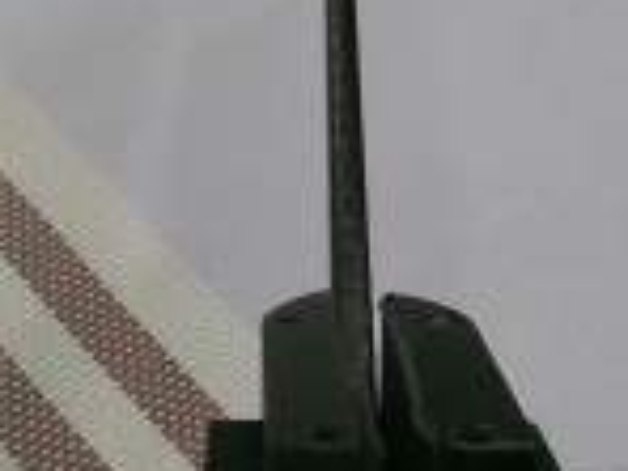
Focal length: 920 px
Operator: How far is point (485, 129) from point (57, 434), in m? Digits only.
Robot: 0.117
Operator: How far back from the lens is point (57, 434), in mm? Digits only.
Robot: 161
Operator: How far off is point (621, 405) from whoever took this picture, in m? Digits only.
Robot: 0.187
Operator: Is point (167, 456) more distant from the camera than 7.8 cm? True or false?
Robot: True
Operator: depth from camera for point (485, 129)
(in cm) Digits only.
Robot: 21.6
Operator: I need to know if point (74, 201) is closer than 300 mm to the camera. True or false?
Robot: True
